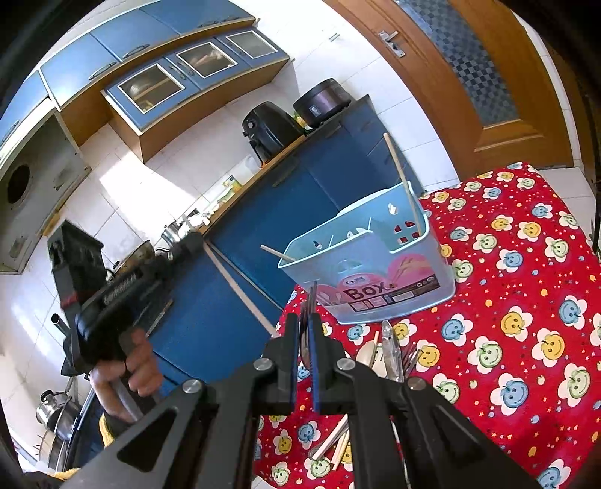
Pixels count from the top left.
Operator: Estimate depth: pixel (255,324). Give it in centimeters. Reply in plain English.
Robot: Roughly 75.7 centimeters.
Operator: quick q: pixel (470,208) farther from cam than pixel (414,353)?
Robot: Yep
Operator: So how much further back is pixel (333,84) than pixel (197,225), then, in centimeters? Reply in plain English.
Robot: Pixel (333,84) sits 37.0 centimeters further back.
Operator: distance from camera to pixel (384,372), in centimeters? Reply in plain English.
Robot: I'd say 23.8 centimeters.
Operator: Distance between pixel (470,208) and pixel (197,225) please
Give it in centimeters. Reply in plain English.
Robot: ~68.3 centimeters
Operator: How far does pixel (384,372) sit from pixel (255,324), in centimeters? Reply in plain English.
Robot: Looks like 58.3 centimeters.
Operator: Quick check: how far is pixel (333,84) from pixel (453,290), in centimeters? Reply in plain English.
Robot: About 128.2 centimeters.
